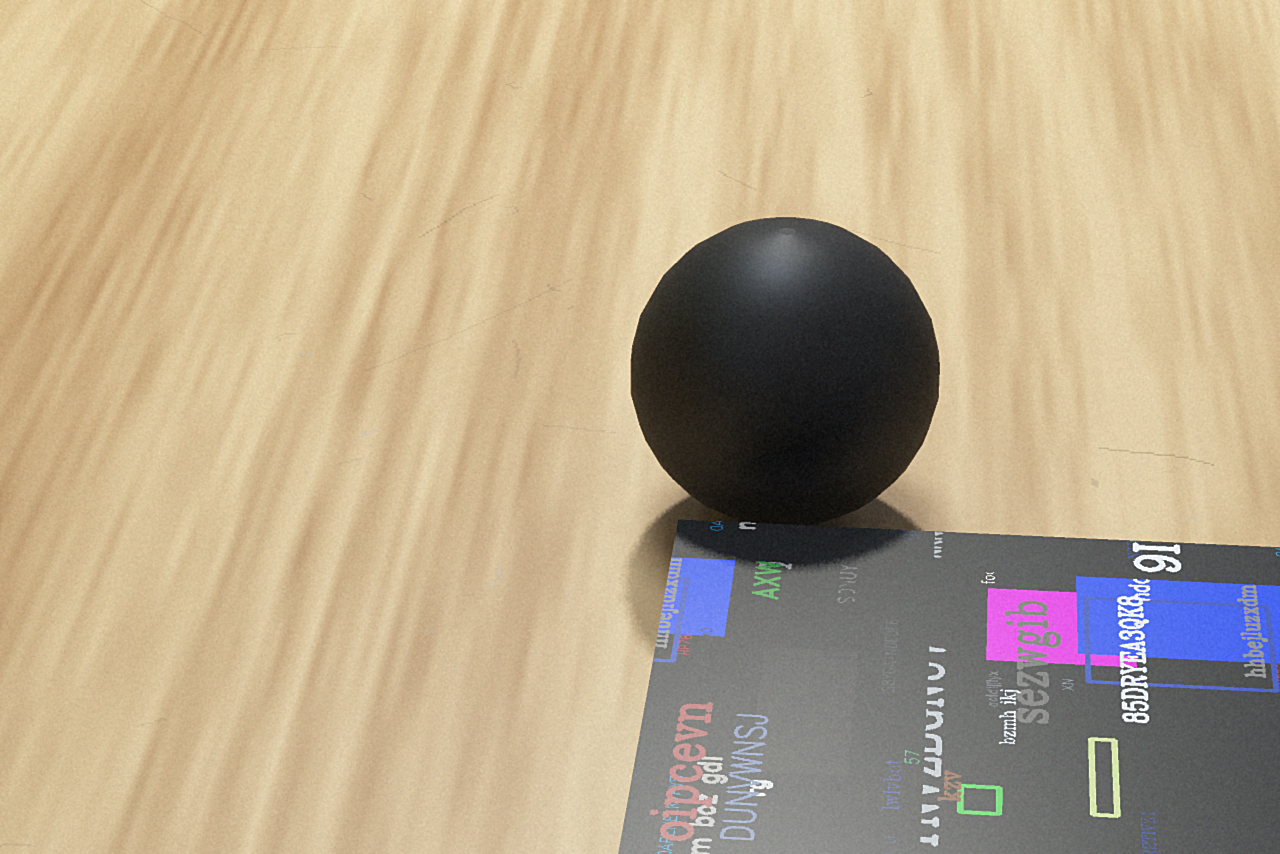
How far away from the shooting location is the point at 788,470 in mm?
458

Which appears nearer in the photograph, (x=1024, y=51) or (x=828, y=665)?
(x=828, y=665)

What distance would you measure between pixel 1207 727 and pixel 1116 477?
0.280 ft

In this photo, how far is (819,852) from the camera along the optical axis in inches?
15.32

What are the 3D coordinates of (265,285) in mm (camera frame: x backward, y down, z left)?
(-548, -23, 60)

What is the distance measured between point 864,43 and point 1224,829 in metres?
0.27

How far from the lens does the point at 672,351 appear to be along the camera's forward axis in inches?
18.11

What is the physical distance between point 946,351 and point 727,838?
15.2cm

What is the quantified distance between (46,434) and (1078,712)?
17.0 centimetres

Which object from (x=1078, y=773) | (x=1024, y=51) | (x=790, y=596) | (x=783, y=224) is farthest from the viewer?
(x=1024, y=51)

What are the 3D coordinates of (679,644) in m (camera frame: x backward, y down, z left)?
(-0.428, 0.027, -0.005)

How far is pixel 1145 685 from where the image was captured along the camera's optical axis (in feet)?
1.38

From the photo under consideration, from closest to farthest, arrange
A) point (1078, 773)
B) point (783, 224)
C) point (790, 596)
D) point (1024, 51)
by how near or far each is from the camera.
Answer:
point (1078, 773), point (790, 596), point (783, 224), point (1024, 51)

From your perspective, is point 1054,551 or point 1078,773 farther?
point 1054,551

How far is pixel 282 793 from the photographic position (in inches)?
16.64

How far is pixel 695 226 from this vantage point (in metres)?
0.57

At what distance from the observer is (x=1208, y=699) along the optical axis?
0.42m

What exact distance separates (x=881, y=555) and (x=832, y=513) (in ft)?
0.07

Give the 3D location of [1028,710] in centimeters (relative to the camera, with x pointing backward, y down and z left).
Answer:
(-41.5, 3.4, -4.7)

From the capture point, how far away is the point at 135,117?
60.7 cm

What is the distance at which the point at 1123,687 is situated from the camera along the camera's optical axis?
1.375 feet

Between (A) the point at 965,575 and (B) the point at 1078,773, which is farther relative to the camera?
(A) the point at 965,575

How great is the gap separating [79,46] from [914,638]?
0.27 m
